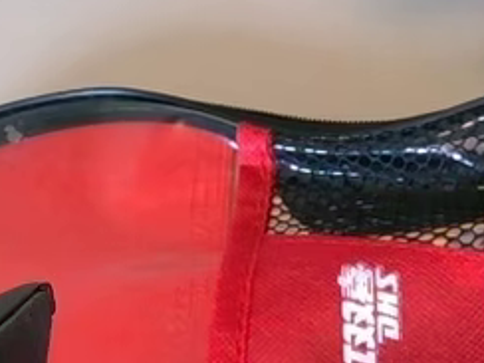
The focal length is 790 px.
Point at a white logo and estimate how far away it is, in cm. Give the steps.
Pixel: (369, 332)
Endpoints: (341, 335), (399, 333)
Size in pixels = √((399 - 341)² + (335 - 333)²) = 58 px
Physical size ≈ 1.5 cm
Distance = focal length × physical size / size in pixels = 790 × 1.5 / 58 = 20.4 cm
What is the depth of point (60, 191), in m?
0.278
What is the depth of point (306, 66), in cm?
30.5
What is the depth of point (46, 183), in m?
0.281
